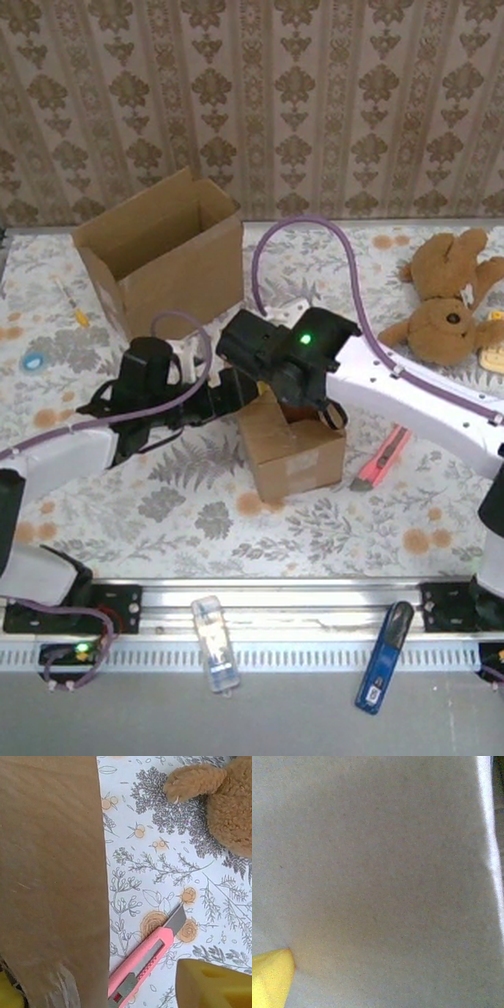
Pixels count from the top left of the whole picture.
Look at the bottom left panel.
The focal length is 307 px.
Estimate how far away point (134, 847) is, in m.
0.33
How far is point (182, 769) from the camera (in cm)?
32.2
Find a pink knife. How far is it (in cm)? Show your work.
Position in the image: (139, 965)
Edge pixels: (130, 953), (152, 970)
Size in pixels = √((152 − 130)² + (970 − 953)²) = 28 px
Physical size ≈ 2.8 cm
Distance from the camera = focal length × physical size / size in pixels = 307 × 2.8 / 28 = 30.7 cm
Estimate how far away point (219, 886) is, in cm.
36.9
